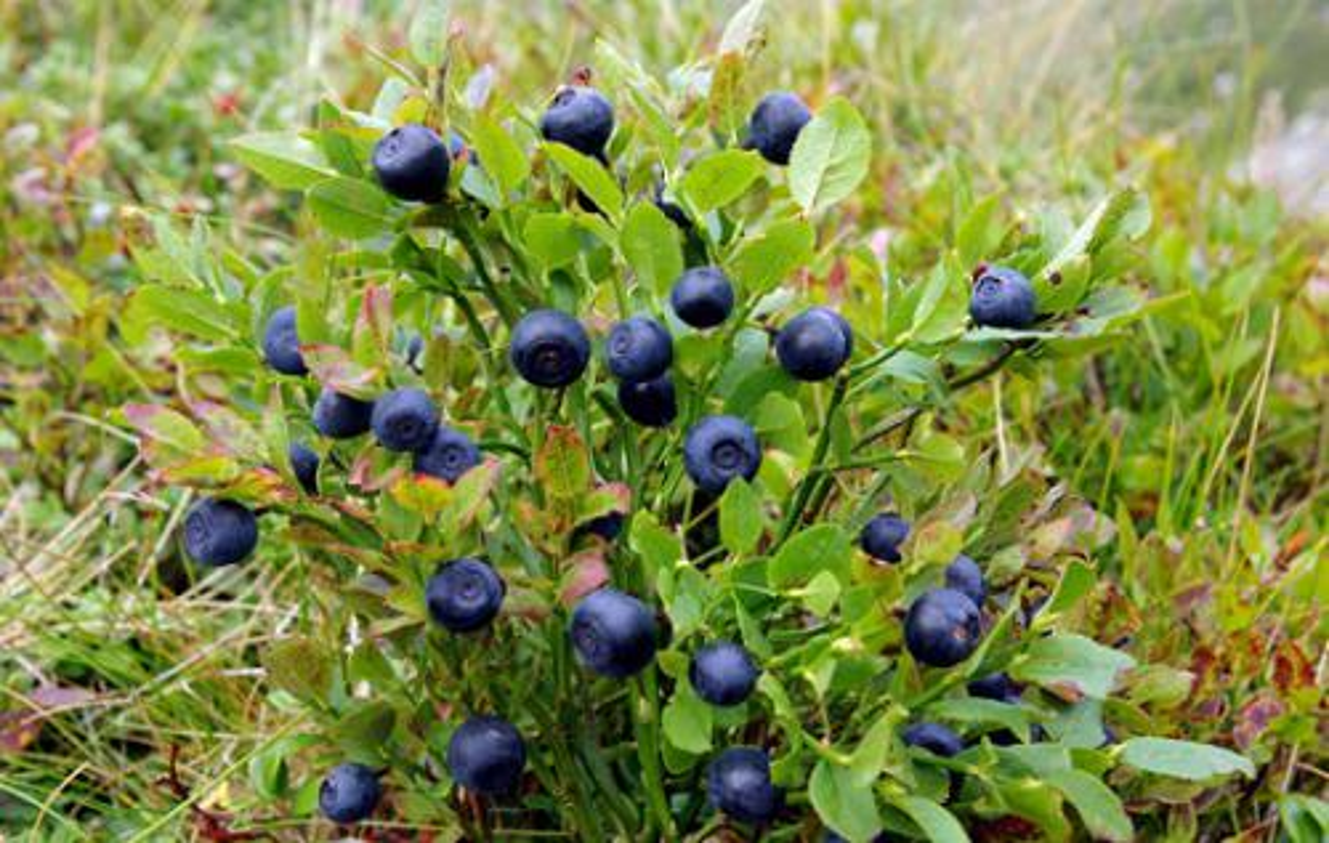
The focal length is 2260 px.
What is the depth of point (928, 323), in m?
0.237
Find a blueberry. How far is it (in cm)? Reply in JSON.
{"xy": [612, 634], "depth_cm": 23.0}
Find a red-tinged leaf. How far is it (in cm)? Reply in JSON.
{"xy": [373, 325], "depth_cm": 23.6}
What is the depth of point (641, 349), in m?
0.233
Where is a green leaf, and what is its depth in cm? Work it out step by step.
Pixel: (1184, 759)
Edges: (1120, 751), (1253, 769)
Size in pixels = sqrt((1253 - 1120)^2 + (769 - 751)^2) = 134 px
True size: about 1.4 cm
Distance = focal length * true size / size in pixels = 2260 * 1.4 / 134 = 23.6 cm
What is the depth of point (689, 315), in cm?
23.4
